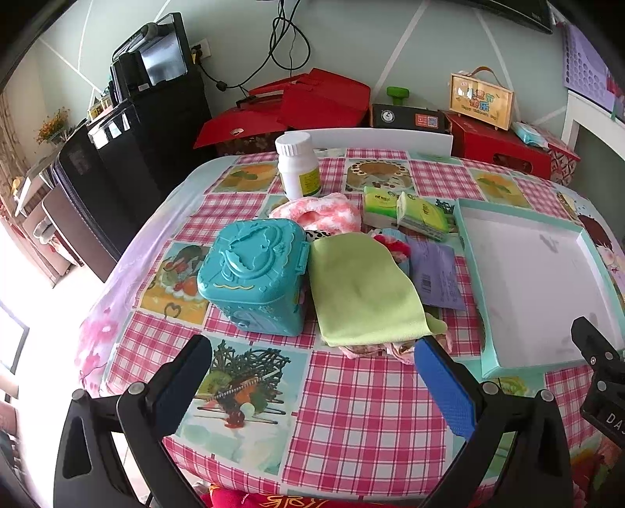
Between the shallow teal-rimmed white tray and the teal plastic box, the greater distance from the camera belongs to the shallow teal-rimmed white tray.
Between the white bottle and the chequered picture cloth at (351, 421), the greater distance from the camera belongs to the white bottle.
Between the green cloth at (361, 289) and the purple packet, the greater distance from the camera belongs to the purple packet.
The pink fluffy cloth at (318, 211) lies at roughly twenty-four centimetres from the camera.
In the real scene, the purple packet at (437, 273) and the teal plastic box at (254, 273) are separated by seventeen centimetres, point to point.
